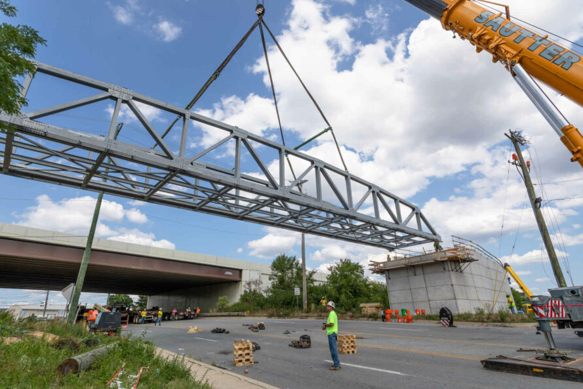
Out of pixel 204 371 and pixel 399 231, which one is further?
pixel 399 231

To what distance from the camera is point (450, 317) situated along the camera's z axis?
22.9 m

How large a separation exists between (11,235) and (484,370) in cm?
3950

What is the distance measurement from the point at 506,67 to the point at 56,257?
40268 mm

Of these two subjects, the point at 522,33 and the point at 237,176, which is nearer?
the point at 522,33

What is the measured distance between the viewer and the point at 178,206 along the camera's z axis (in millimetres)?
14530

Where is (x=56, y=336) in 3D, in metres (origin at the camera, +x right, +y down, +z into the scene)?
(-7.93, 4.77, 10.88)

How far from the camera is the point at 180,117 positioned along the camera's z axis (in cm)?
1216

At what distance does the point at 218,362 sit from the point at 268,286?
4397 centimetres

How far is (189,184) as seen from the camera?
12.8 m

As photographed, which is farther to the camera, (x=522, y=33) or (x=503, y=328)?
(x=503, y=328)

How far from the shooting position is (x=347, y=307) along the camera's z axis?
134ft

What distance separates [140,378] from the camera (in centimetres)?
701

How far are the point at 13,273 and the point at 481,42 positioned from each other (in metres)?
57.2

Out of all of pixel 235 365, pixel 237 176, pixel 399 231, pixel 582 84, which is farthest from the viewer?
pixel 399 231

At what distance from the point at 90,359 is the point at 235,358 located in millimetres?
4199

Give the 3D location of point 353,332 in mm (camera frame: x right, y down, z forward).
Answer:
(3726, 8263, 19592)

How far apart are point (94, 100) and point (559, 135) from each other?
43.5ft

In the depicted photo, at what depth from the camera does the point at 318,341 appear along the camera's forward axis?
15.7 meters

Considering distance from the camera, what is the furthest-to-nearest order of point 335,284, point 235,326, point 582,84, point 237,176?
point 335,284 → point 235,326 → point 237,176 → point 582,84

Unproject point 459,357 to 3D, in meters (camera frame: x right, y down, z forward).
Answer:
(5.37, 5.22, 10.50)

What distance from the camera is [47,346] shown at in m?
8.68

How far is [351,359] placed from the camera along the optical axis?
35.8 feet
